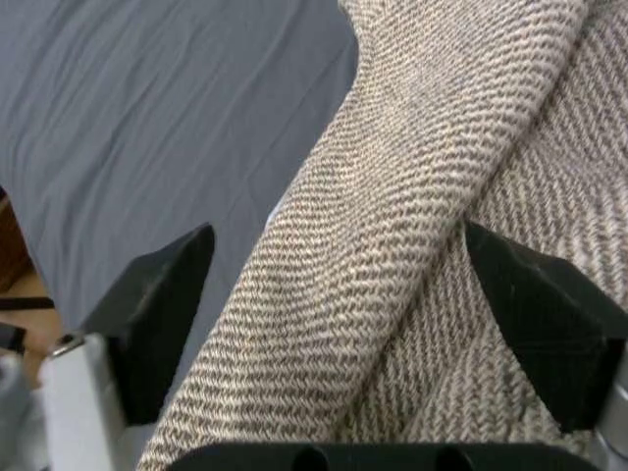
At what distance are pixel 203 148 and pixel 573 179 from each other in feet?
1.01

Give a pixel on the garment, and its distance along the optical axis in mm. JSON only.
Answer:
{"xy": [392, 216], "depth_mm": 138}

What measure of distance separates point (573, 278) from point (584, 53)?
0.383ft

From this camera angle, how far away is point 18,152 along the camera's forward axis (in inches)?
18.27

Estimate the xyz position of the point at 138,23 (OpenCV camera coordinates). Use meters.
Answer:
(-0.248, -0.230, 0.456)

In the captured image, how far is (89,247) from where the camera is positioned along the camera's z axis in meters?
0.36

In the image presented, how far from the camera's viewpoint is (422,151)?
0.15 m

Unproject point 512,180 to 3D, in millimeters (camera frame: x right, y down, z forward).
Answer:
(92, -19, 143)

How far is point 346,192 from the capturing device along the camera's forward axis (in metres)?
0.17

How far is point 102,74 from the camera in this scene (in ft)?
1.45

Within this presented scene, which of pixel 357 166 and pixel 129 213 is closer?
pixel 357 166

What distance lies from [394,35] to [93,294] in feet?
1.15

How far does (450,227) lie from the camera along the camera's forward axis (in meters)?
0.14

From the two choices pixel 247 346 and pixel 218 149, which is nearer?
pixel 247 346

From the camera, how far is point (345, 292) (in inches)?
5.34

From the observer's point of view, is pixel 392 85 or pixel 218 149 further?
pixel 218 149

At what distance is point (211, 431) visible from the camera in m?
0.13

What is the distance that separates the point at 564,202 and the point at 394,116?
3.43 inches
